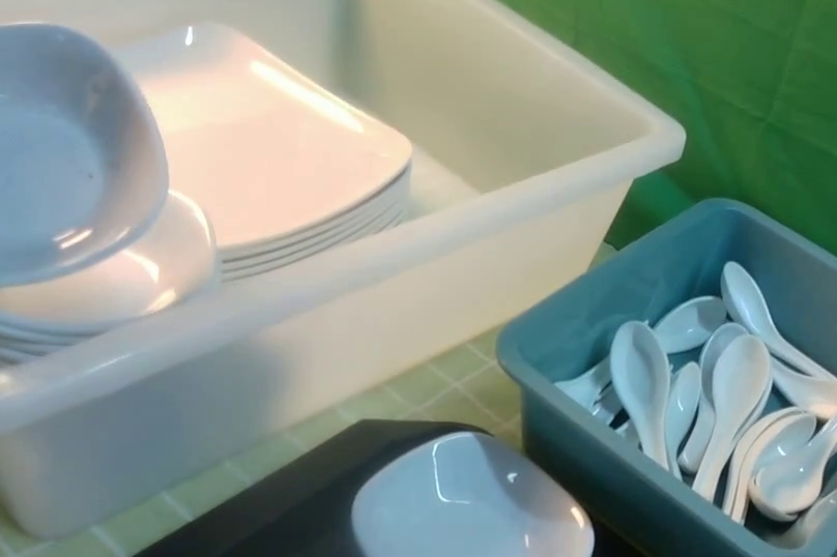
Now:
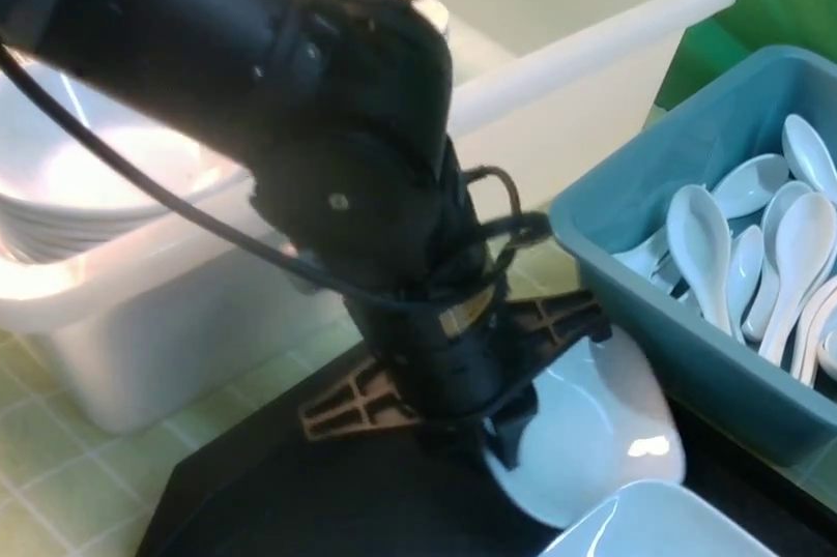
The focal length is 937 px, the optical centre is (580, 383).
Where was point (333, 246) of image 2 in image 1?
moved
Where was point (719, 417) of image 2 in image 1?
[652, 548]
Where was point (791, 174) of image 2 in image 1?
[729, 316]
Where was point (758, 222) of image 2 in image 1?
[697, 359]
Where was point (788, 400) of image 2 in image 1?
[718, 534]
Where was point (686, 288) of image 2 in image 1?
[625, 418]
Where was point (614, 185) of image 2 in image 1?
[561, 318]
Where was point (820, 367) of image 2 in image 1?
[752, 502]
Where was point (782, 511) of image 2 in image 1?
out of view
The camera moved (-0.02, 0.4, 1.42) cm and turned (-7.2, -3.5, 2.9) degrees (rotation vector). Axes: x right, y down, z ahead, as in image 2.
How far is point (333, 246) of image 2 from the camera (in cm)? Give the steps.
Same point in image 1: it moved, so can't triangulate
Estimated depth ≈ 32.8 cm
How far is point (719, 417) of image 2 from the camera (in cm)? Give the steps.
Same point in image 1: (652, 548)
Lens distortion: small
Corrected for the turn = (652, 548) rotated by (7.2, 3.5, -2.9) degrees = (714, 424)
Shift in y = 424 − 417 = 7 px, too small to triangulate
Estimated depth ≈ 53.2 cm
